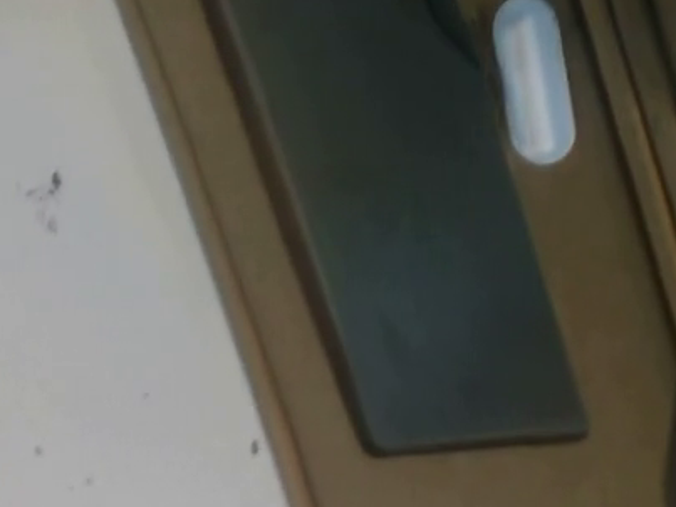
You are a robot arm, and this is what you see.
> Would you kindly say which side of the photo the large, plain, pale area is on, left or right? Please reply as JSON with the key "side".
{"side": "left"}
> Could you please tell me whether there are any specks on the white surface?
Yes, there are.
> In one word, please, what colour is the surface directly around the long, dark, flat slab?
Brown
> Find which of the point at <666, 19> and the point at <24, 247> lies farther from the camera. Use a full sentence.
Comparing the point at <24, 247> and the point at <666, 19>, the more distant object is the point at <24, 247>.
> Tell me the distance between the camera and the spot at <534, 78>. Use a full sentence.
From where the picture was taken, the spot at <534, 78> is about 23.2 cm away.
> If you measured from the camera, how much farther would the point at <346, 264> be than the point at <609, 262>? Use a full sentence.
How much farther the point at <346, 264> is than the point at <609, 262> from the camera: 4.8 cm.
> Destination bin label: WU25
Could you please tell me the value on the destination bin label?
WU25
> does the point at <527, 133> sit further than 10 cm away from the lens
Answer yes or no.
Yes
